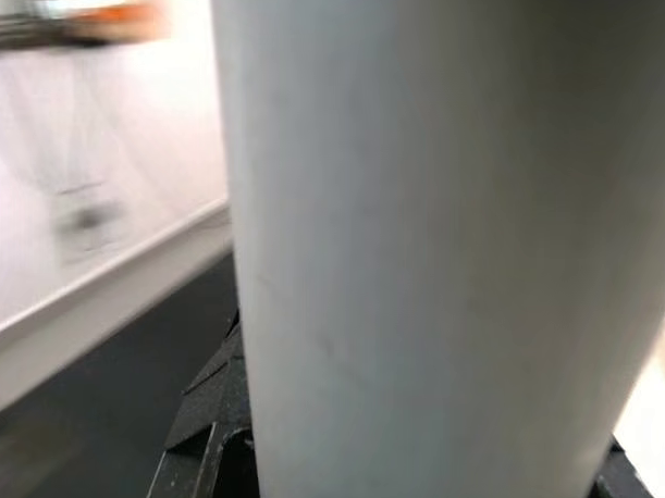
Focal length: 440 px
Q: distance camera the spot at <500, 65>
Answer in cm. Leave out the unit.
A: 3.8
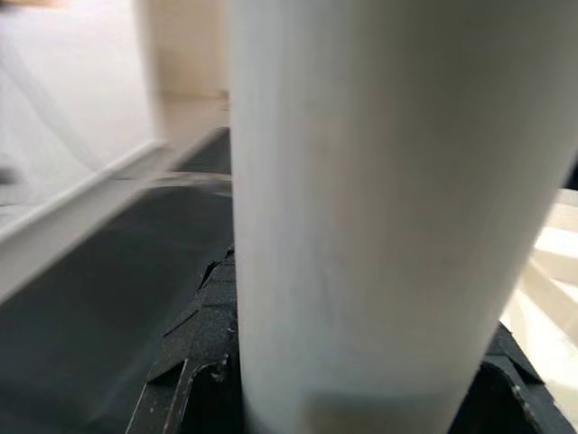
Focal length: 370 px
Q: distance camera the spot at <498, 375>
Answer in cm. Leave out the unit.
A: 6.1
